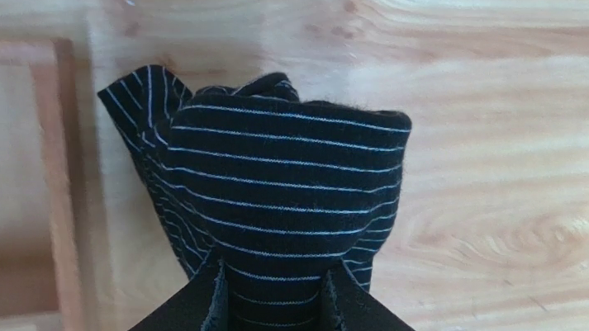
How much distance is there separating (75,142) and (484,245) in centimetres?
20.0

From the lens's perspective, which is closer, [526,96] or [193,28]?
[193,28]

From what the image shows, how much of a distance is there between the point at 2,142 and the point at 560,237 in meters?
0.27

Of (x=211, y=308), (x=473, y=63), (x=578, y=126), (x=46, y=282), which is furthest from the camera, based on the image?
(x=578, y=126)

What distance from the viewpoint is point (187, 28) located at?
8.20 inches

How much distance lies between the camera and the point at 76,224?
196 millimetres

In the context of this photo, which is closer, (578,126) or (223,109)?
(223,109)

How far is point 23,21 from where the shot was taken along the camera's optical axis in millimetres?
191

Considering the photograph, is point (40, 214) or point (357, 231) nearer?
point (357, 231)

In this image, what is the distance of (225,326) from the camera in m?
0.11

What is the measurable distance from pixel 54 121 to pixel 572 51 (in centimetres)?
23.1

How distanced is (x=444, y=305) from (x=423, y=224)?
0.162 ft

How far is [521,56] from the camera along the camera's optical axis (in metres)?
0.25

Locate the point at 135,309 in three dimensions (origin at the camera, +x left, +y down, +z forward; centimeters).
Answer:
(6.9, 6.3, 22.9)

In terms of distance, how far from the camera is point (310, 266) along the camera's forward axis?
117mm

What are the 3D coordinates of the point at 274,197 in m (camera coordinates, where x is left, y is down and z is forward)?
(0.004, 0.007, 0.115)

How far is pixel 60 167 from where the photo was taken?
172 millimetres

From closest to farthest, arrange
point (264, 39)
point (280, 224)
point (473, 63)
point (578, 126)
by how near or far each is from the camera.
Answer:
point (280, 224) < point (264, 39) < point (473, 63) < point (578, 126)

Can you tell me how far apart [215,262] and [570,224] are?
0.760 ft

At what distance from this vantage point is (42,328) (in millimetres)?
215

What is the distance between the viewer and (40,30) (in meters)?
0.19

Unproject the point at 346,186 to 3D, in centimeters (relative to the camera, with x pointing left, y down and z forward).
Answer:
(-1.1, 0.5, 11.6)

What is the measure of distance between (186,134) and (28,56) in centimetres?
7.6
